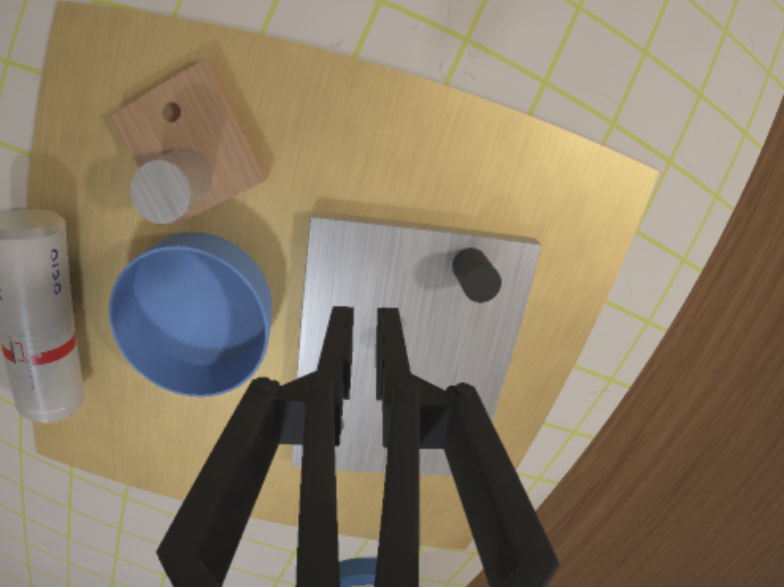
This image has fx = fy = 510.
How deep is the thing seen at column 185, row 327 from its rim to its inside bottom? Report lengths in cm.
About 3.1 centimeters.

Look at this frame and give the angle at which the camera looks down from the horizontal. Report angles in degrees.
About 66 deg.

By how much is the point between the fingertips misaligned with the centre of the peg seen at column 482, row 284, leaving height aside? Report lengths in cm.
About 6.9 centimeters.

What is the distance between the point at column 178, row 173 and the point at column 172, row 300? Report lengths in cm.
About 10.9 centimeters.

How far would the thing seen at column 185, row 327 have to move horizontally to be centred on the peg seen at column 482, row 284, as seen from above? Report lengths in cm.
About 16.6 centimeters.

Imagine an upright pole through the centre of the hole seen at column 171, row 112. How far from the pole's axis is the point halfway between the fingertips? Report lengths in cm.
About 12.1 centimeters.

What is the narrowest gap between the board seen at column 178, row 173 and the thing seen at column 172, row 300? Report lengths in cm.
About 0.6 centimeters.

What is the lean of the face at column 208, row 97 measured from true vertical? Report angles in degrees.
About 90 deg.

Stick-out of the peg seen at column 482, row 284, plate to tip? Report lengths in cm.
About 3.0 centimeters.

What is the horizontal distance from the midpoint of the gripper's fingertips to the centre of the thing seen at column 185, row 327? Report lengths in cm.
About 11.0 centimeters.

